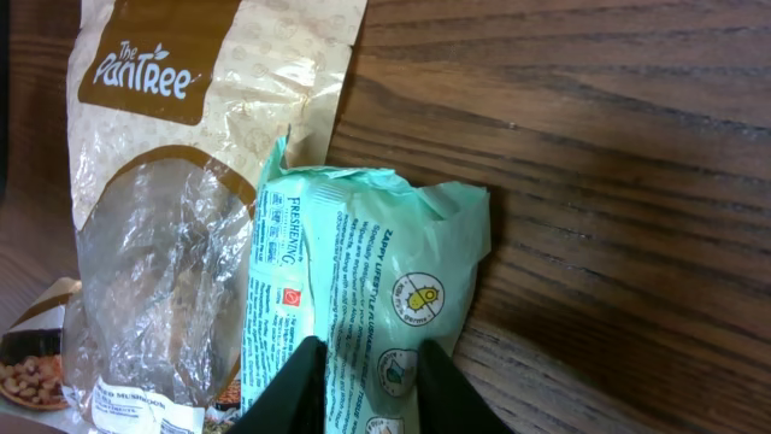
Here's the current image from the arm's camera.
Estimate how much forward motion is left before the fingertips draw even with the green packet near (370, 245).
11 mm in the pointing direction.
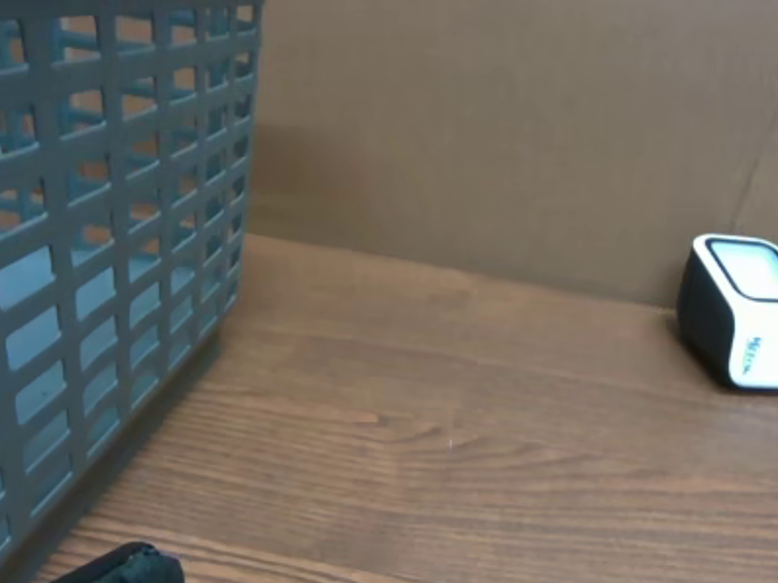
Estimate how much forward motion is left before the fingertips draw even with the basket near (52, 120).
142 mm in the pointing direction.
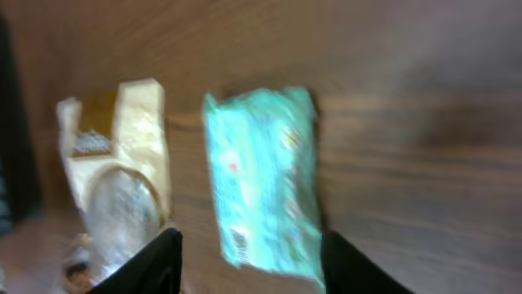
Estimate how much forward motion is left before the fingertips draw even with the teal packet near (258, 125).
67 mm in the pointing direction.
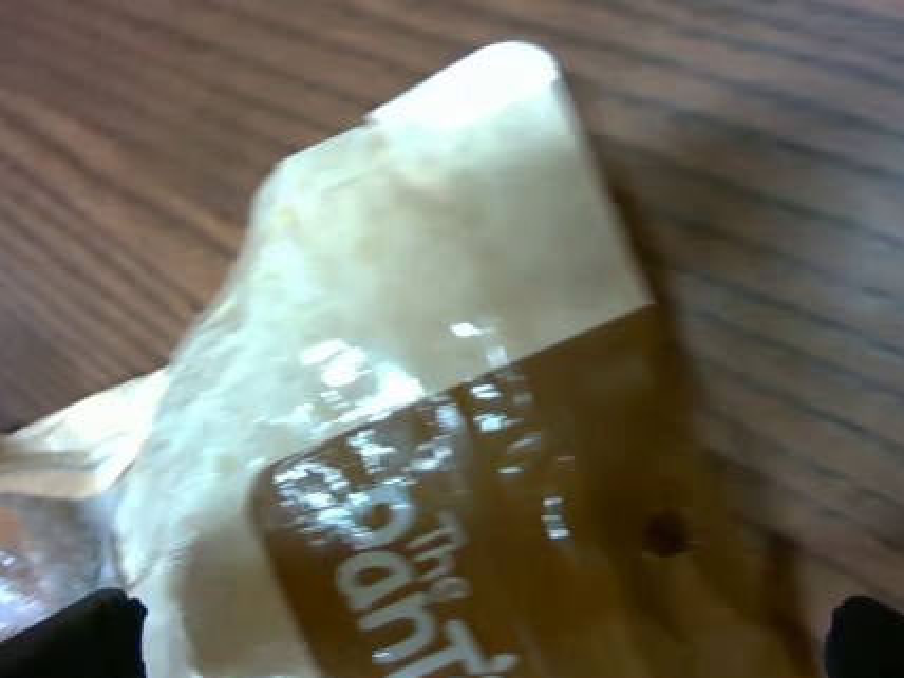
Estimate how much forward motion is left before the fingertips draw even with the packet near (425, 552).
12 mm in the pointing direction.
